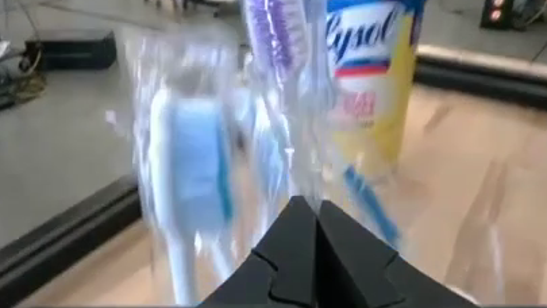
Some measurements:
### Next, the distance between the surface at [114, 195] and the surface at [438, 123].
~34 centimeters.

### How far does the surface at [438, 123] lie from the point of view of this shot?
~48 centimeters.

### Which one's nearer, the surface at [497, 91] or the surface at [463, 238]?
The surface at [463, 238].

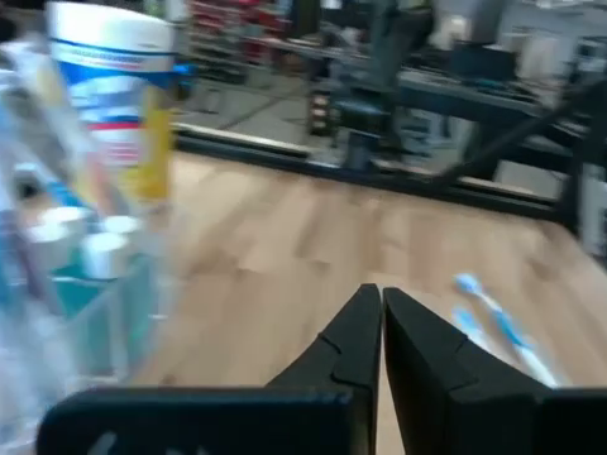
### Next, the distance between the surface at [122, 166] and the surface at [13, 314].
~26 centimeters.

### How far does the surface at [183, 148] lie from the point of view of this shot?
~74 centimeters.

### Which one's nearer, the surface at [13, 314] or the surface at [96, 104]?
The surface at [13, 314].

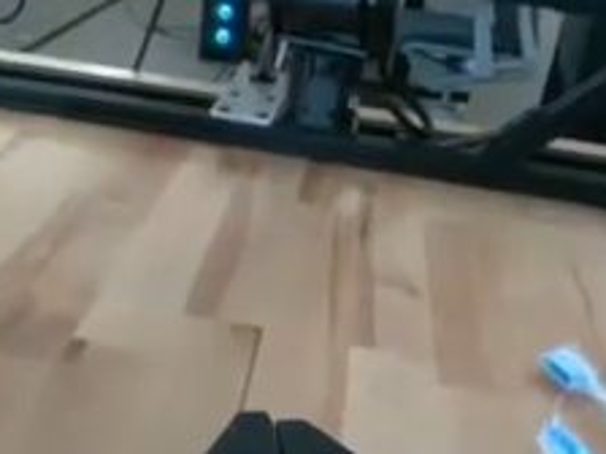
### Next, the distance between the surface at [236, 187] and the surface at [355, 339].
~20 centimeters.

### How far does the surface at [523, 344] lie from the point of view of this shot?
~47 centimeters.

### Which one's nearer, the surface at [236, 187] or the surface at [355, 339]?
The surface at [355, 339].

